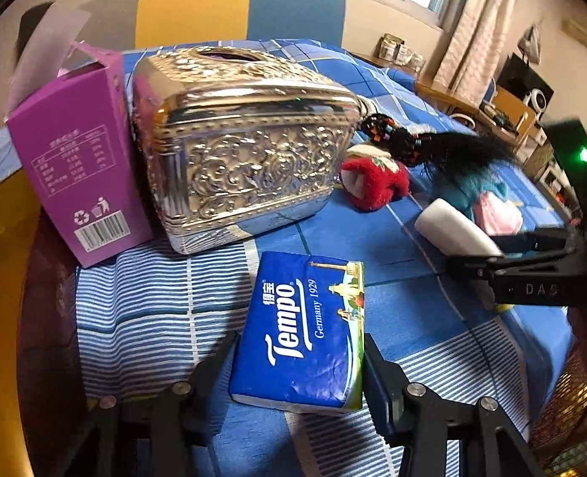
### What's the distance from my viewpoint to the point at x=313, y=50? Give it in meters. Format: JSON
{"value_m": 0.549}

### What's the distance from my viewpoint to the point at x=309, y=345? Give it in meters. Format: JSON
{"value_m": 0.097}

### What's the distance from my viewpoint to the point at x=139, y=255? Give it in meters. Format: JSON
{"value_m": 0.149}

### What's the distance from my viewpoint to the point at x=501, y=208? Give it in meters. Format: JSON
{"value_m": 0.211}

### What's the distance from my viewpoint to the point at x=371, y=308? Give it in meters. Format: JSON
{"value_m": 0.150}

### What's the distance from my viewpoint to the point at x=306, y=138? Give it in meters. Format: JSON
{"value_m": 0.136}

